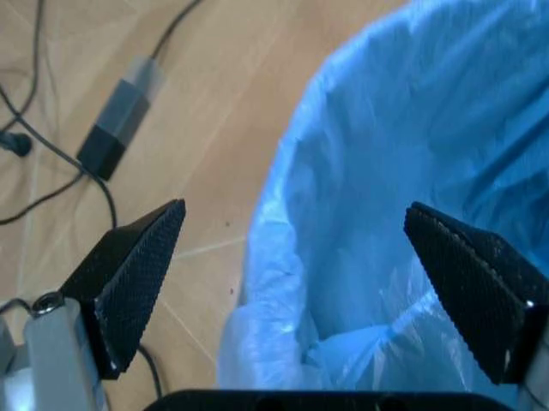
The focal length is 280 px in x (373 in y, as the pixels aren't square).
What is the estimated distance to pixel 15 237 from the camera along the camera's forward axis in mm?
464

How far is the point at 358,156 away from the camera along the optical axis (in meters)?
0.20

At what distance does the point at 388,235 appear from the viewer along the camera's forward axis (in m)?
0.26

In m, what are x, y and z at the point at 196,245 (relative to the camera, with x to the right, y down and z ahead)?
(-0.113, 0.043, 0.406)

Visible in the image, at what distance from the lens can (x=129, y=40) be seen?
54.4 cm

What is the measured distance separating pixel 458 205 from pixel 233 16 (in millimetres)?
449

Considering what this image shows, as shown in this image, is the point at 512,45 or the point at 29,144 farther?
the point at 29,144

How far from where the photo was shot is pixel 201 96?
47.9 cm

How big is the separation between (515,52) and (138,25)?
60.2 centimetres

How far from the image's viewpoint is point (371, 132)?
185 millimetres

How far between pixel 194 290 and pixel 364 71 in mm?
322

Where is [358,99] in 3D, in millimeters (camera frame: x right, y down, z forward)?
(49, -46, 162)

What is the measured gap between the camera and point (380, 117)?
0.18 metres

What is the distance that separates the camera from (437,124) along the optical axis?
0.20 meters

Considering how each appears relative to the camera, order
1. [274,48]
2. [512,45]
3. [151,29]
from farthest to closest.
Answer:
[151,29] > [274,48] > [512,45]

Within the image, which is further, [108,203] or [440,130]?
[108,203]

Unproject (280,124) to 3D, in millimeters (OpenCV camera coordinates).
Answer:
(10, -95, 439)

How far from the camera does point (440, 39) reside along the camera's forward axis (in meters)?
0.15

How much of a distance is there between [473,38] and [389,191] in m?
0.10

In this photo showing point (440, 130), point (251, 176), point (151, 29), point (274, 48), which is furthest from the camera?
point (151, 29)

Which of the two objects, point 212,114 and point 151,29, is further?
point 151,29

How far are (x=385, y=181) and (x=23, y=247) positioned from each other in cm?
55.7

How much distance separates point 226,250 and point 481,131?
1.004 feet
